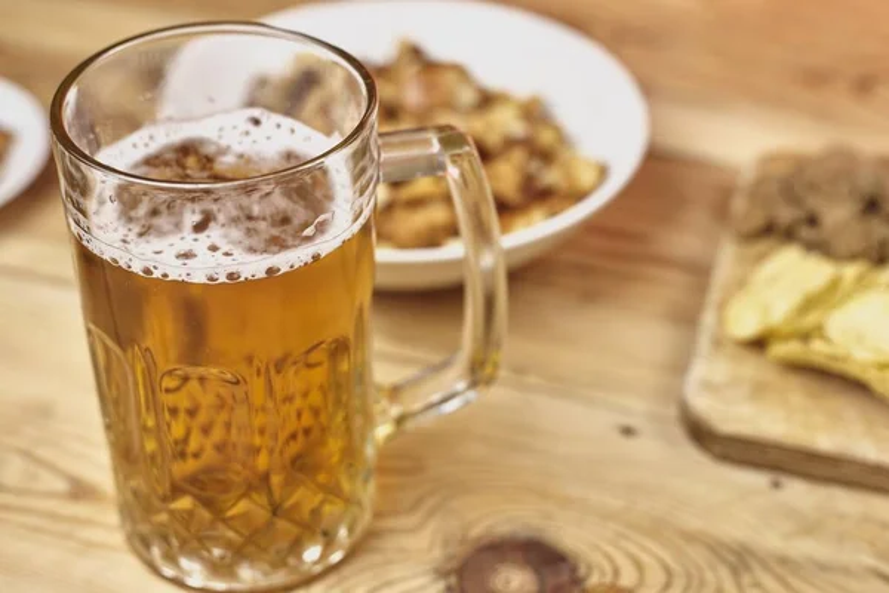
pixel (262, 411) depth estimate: 52 centimetres
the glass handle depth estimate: 55 centimetres
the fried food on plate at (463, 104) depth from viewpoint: 71 centimetres
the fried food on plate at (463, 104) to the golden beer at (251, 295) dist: 24 centimetres
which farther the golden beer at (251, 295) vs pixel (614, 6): pixel (614, 6)
